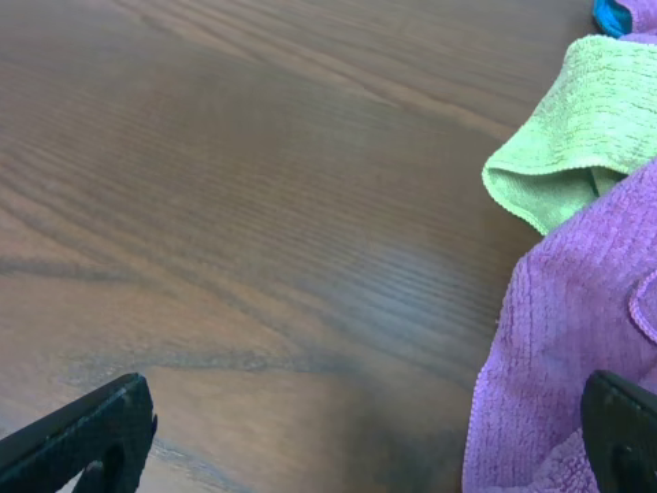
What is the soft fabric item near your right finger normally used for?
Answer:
It is normally used for wiping and drying surfaces.
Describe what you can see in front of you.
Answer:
A brown wood-grain surface fills most of the view, with its left and middle parts clear. Soft cloths in purple, green and a bit of blue lie along the right side. Two dark gripper fingers show at the bottom corners.
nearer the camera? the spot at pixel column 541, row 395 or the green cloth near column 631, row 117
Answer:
The spot at pixel column 541, row 395.
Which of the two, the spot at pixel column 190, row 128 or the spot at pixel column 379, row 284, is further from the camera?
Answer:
It's the spot at pixel column 190, row 128.
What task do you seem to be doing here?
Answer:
Probably picking up or sorting cloths
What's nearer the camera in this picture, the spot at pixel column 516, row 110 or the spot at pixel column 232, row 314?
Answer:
It looks like the spot at pixel column 232, row 314 is nearer.
